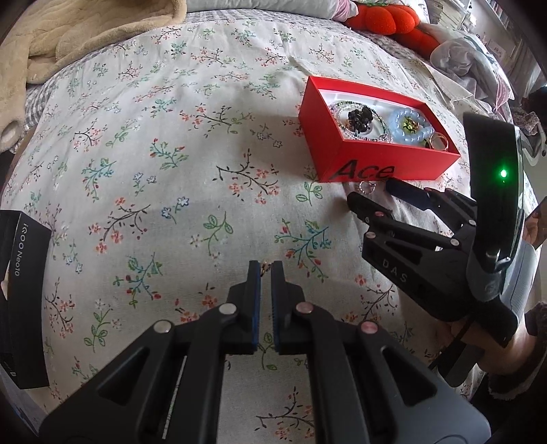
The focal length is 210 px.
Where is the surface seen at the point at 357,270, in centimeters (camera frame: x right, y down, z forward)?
(7.6, 4.5, 15.6)

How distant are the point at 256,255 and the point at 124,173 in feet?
0.480

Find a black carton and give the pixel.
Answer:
(20,301)

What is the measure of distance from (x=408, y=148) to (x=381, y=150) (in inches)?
1.18

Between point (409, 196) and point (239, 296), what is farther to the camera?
point (409, 196)

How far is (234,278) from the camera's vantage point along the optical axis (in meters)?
0.144

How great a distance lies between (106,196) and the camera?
154 mm

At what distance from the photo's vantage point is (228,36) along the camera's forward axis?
28.4 cm

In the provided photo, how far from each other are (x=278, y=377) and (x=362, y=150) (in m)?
0.177

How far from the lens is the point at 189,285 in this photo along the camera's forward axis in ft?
0.446

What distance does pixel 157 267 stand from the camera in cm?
13.6

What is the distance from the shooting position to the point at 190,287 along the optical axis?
135 millimetres

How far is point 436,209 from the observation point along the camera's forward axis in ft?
0.459

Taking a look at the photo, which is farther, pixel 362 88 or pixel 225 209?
pixel 362 88

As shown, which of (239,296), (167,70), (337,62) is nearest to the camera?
(239,296)

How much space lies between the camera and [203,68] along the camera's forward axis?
27.8 centimetres

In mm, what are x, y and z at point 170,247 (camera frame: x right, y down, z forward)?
(-70, 24, 144)

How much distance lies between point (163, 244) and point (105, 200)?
0.079 metres
